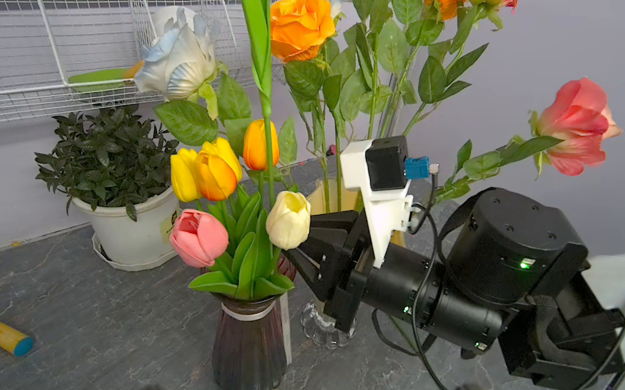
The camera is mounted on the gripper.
measured depth of the spot at (482, 256): 0.224 m
dist the spot at (32, 153) to the spot at (249, 145): 0.482 m
measured depth of the spot at (18, 207): 0.571 m
est. distance the spot at (347, 82) to the spot at (482, 256): 0.260 m
the spot at (432, 283) ↔ the spot at (18, 207) distance: 0.688 m
the spot at (207, 58)/the spot at (32, 153) closer to camera: the spot at (207, 58)
